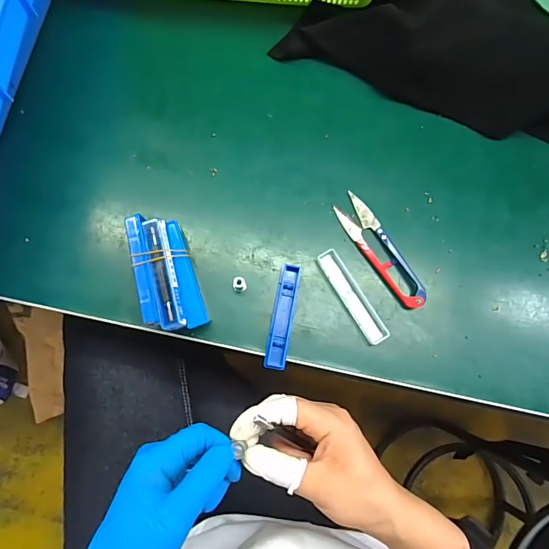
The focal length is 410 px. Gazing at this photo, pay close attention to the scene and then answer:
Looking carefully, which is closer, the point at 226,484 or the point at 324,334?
the point at 226,484

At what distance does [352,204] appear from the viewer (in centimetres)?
38.4

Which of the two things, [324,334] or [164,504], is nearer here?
[164,504]

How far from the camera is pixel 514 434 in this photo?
1177mm

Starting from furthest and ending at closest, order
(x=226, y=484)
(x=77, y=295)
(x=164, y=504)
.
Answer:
(x=77, y=295) → (x=226, y=484) → (x=164, y=504)

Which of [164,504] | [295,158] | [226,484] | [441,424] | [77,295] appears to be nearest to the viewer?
[164,504]

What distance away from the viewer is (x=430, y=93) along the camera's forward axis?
40.2cm

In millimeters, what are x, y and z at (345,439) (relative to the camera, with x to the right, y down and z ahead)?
(48, 111, 274)

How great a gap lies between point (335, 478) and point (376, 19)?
0.39m

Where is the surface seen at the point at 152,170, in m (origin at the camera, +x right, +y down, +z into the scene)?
(-0.115, -0.098, 0.386)

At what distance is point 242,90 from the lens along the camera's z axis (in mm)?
408

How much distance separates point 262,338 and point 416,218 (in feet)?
0.60

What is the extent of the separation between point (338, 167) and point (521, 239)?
0.19 m

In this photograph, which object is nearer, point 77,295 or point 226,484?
point 226,484

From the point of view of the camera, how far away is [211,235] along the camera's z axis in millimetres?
375

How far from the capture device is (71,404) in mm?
450

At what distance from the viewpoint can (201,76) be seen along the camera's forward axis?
0.41 m

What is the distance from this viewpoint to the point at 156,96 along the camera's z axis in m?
0.40

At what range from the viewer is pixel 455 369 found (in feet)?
1.16

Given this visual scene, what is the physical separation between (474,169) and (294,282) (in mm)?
216

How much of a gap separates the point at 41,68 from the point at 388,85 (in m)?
0.34

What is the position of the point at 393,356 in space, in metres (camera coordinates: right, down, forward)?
(0.104, 0.072, 0.357)

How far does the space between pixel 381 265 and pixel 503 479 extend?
40.22 inches
